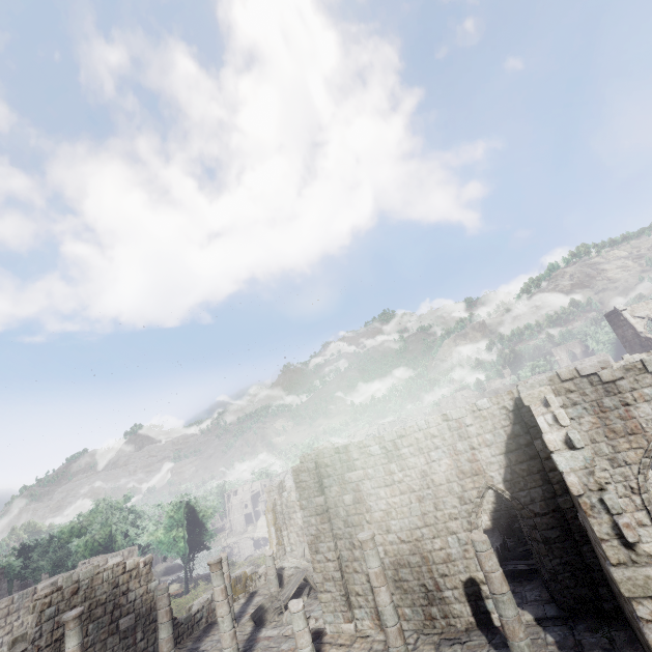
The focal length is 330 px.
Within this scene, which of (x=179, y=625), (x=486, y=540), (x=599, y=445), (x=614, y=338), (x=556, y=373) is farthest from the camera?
(x=614, y=338)

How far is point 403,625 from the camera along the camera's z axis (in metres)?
12.5

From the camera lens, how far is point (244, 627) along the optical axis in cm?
1652

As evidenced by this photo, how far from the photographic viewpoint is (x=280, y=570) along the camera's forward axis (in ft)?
72.2

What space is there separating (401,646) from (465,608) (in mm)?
3323

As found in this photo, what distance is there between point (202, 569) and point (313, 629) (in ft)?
180

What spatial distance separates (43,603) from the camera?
13155 mm

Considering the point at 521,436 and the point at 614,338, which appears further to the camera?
the point at 614,338

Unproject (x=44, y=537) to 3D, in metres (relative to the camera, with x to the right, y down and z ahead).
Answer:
(-47.53, 35.90, 55.99)

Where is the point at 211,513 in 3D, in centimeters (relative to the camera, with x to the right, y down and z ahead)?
(-1215, 2017, 3538)

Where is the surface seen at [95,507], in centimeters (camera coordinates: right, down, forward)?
(-3067, 2438, 4426)

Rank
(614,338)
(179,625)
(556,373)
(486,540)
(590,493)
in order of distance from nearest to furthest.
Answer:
(590,493), (486,540), (556,373), (179,625), (614,338)

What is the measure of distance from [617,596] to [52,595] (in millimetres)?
19729

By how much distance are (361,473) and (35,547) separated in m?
77.6

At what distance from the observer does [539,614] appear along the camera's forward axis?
10.8 meters

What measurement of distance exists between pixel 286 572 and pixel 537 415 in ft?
67.3

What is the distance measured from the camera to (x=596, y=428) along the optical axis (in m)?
11.0

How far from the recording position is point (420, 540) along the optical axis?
12.8 meters

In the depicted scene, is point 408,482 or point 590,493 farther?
point 408,482

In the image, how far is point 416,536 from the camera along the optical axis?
1289 centimetres

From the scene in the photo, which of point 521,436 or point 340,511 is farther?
point 340,511

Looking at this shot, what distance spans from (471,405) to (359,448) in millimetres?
5069

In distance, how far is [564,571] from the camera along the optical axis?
34.9 feet
